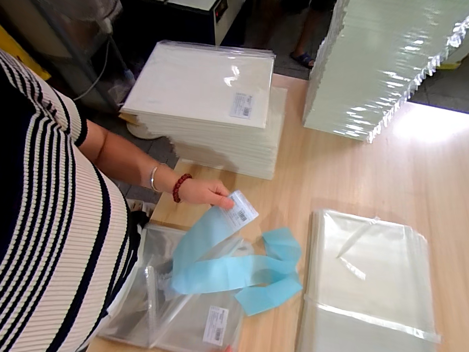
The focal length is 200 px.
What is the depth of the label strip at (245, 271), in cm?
39.3
